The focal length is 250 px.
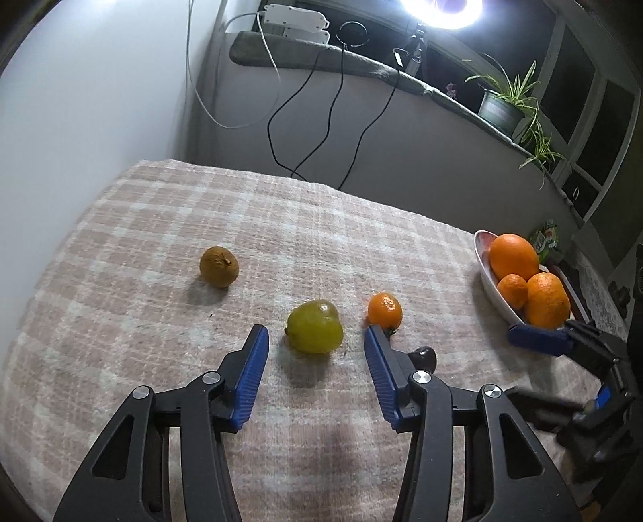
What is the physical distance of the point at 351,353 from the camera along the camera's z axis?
0.499 ft

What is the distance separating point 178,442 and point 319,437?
0.242 ft

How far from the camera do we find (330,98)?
16.39 inches

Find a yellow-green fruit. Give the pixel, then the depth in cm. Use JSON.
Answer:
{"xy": [314, 332], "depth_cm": 13.3}

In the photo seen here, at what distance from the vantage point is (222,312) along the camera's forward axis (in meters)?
0.145

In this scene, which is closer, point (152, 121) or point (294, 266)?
point (294, 266)

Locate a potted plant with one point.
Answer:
[502,105]

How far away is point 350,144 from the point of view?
1.645ft

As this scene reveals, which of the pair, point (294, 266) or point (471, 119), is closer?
point (294, 266)

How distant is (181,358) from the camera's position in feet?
0.380

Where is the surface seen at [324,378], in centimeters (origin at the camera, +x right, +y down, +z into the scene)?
(0.4, 6.6, 13.5)

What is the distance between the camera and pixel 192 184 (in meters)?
0.224

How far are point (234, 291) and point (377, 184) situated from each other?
0.524 m

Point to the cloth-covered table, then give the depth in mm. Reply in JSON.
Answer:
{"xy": [160, 224], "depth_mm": 177}

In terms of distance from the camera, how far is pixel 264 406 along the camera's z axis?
113mm

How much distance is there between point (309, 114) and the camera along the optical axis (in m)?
0.439

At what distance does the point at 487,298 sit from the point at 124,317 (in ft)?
1.120

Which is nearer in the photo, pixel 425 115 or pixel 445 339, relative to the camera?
pixel 445 339

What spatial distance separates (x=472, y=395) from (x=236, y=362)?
8.9 centimetres

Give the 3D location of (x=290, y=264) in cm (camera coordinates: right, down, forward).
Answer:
(-2.0, -0.2, 19.0)
